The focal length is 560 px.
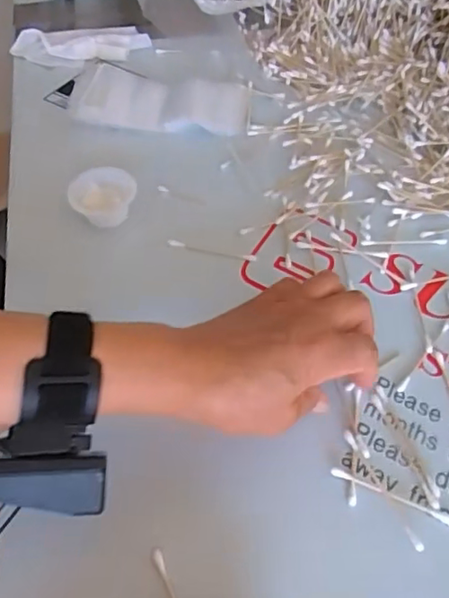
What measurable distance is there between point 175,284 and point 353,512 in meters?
0.20

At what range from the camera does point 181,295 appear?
1.476 feet

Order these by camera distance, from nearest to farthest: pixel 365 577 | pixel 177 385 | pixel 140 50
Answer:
pixel 177 385
pixel 365 577
pixel 140 50

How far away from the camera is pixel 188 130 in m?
0.53

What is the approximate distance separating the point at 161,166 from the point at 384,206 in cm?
20.4

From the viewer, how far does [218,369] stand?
1.000ft

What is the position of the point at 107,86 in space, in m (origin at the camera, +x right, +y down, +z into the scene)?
(-0.119, -0.218, 0.549)

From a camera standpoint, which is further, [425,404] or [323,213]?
[323,213]

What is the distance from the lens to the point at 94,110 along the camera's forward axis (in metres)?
0.52

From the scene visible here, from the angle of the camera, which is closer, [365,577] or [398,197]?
[365,577]

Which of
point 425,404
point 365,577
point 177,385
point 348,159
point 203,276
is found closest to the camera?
point 177,385

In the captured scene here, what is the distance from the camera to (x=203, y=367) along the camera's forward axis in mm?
304

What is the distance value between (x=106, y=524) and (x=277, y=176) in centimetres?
30.1

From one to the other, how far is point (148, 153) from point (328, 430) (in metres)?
0.30

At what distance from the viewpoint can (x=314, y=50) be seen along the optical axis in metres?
0.59

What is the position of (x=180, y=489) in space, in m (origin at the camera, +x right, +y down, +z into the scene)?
(-0.025, 0.107, 0.359)

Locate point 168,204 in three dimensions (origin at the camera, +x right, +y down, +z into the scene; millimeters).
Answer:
(-48, -84, 483)

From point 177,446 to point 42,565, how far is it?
3.60 inches

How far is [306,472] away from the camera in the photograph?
1.185ft

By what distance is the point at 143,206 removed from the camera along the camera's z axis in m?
0.48

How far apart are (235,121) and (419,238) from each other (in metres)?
0.21

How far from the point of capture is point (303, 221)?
469mm
